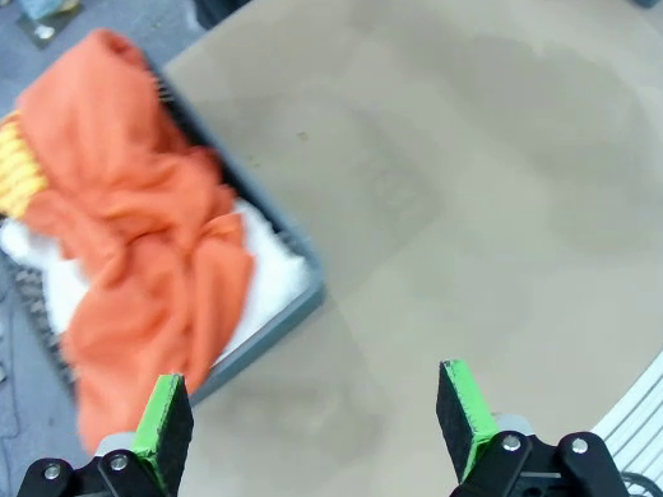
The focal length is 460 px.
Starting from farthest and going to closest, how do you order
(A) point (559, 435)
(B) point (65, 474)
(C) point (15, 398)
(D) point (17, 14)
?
(D) point (17, 14) > (C) point (15, 398) > (A) point (559, 435) > (B) point (65, 474)

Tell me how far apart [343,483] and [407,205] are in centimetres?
26.7

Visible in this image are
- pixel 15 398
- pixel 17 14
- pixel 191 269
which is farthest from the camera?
pixel 17 14

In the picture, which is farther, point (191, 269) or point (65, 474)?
point (191, 269)

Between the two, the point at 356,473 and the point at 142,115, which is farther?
the point at 356,473

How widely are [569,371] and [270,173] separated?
0.348 meters

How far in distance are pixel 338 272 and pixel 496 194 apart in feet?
0.556

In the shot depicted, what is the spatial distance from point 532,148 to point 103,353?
16.60 inches

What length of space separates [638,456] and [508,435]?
41.3cm

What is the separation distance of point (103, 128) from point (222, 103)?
0.677 ft

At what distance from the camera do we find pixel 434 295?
41.2 centimetres

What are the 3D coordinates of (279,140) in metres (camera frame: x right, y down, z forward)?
(-0.052, -0.109, 0.456)

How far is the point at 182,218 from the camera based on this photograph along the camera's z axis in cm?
31.1

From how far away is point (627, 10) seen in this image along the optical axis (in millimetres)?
449

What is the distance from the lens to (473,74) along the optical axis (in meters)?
0.450

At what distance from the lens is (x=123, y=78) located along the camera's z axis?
0.933 ft

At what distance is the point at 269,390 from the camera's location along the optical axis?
1.346 ft

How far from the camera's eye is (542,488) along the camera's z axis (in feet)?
0.295

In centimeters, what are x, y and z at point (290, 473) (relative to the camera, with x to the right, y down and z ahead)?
(-3.7, 21.0, 39.3)

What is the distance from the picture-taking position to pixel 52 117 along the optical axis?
0.282 meters

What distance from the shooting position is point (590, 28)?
1.472 ft

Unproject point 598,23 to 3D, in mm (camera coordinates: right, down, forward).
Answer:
(331, -270, 449)
